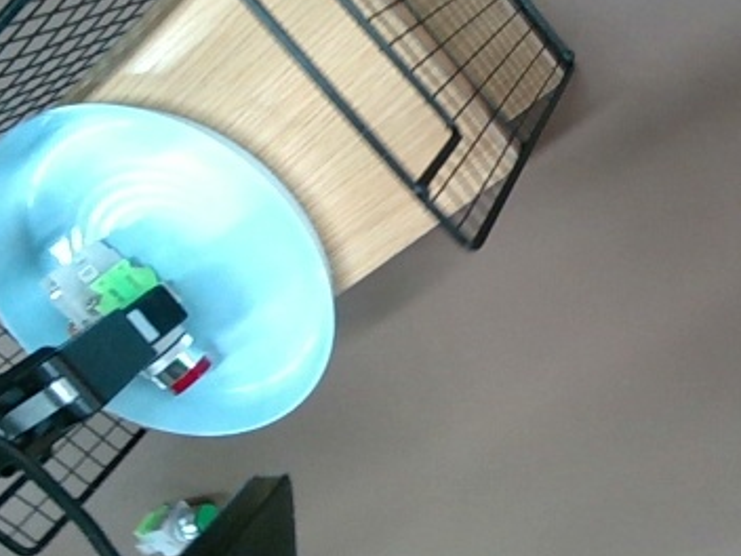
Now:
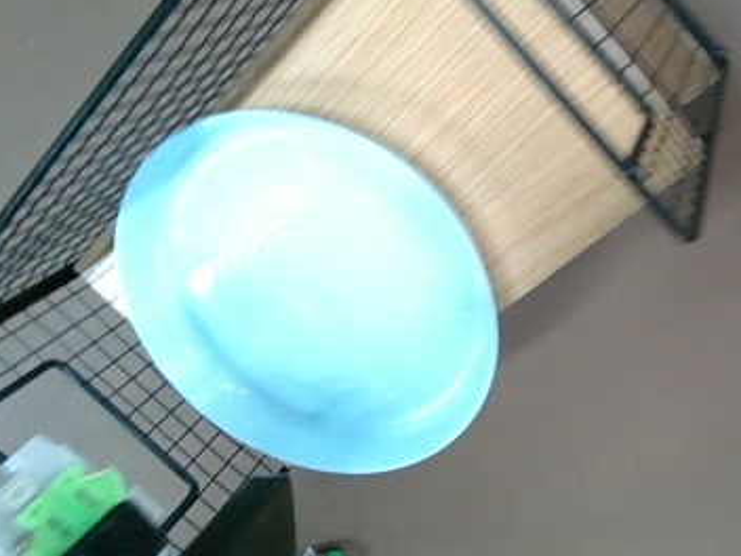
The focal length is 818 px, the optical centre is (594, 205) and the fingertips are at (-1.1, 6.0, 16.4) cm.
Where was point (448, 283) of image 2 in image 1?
[291, 266]
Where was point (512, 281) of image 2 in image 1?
[350, 266]
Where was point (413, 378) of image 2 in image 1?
[262, 349]
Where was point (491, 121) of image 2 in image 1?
[327, 124]
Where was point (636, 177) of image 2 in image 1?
[427, 200]
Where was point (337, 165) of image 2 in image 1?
[185, 155]
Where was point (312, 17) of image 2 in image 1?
[160, 20]
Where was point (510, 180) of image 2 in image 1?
[348, 175]
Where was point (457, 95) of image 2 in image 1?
[297, 99]
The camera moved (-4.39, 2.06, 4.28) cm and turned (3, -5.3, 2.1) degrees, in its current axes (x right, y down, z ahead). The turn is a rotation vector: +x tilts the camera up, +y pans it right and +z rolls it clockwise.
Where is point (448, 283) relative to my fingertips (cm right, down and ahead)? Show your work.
Same point in image 1: (291, 266)
Lens distortion: small
With the camera's turn undone = (291, 266) rotated by (-3, 5.3, -2.1) degrees = (376, 316)
Disparity in x = 376 - 448 = -72 px
Pixels from centre = 376 - 594 = -218 px
Depth = (focal length * move right - pixels from centre * move ahead) / disparity = (818 * (-4.39) - (-218) * 4.28) / (-72) = (-3591.02 - (-933.04)) / (-72) = -2657.98 / (-72) = 36.9 cm
Right of the camera = (x - centre x) * depth / focal length = (448 - 594) * 36.9 / 818 = -6.6 cm
Down from the camera = (y - centre y) * depth / focal length = (283 - 205) * 36.9 / 818 = 3.5 cm
Offset = (right, down, depth) - fingertips = (-6.6, 3.5, 36.9) - (-1.1, 6.0, 16.4) = (-5.5, -2.5, 20.5) cm
Between the fingers? no
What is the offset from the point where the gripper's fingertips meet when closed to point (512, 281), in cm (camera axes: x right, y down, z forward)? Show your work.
Same point in image 1: (350, 266)
Lens distortion: small
With the camera's turn undone = (350, 266) rotated by (-3, 5.3, -2.1) degrees = (432, 315)
Disparity in x = 432 - 512 = -80 px
Pixels from centre = 432 - 594 = -162 px
Depth = (focal length * move right - pixels from centre * move ahead) / disparity = (818 * (-4.39) - (-162) * 4.28) / (-80) = (-3591.02 - (-693.36)) / (-80) = -2897.66 / (-80) = 36.2 cm
Right of the camera = (x - centre x) * depth / focal length = (512 - 594) * 36.2 / 818 = -3.6 cm
Down from the camera = (y - centre y) * depth / focal length = (281 - 205) * 36.2 / 818 = 3.4 cm
Offset = (right, down, depth) - fingertips = (-3.6, 3.4, 36.2) - (-1.1, 6.0, 16.4) = (-2.5, -2.6, 19.8) cm
Between the fingers? no
